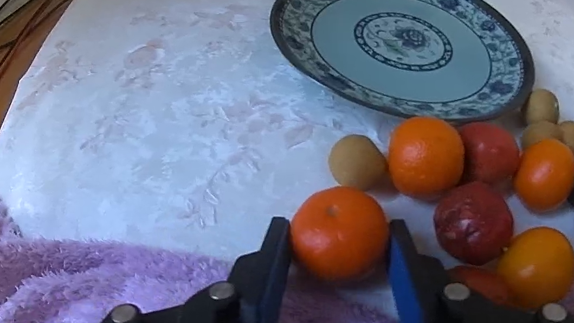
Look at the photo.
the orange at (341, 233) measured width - 0.03 m
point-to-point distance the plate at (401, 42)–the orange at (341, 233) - 0.15 m
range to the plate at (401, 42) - 0.21 m
